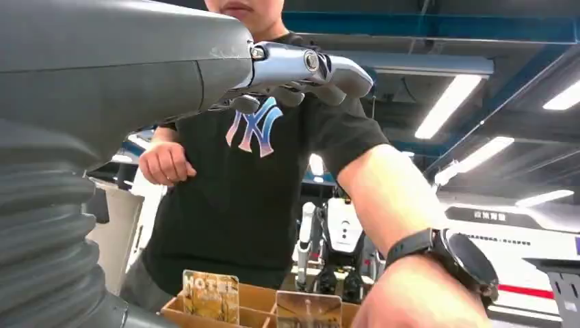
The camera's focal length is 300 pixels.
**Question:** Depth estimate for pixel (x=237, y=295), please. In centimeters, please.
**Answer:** roughly 25.3cm

